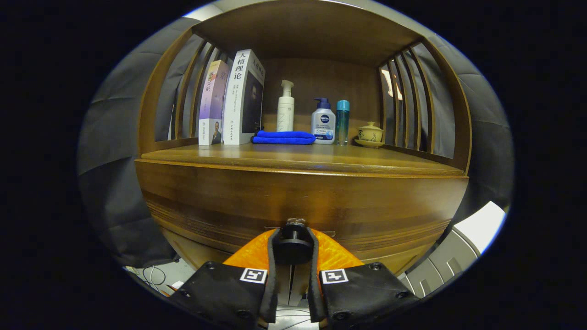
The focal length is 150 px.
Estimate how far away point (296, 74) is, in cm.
40.6
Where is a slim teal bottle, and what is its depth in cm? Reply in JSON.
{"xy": [343, 106], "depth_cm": 34.7}
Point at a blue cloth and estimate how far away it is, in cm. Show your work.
Position in the image: (269, 138)
Endpoints: (252, 137), (315, 138)
Span in the image = √((315 − 252)² + (138 − 137)²) = 63 px
True span ≈ 13.5 cm
Depth = focal length × true span / span in the image = 150 × 13.5 / 63 = 32.1 cm
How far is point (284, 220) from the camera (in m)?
0.140
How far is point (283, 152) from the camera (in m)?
0.182
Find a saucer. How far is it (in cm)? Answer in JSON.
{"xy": [368, 143], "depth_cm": 37.2}
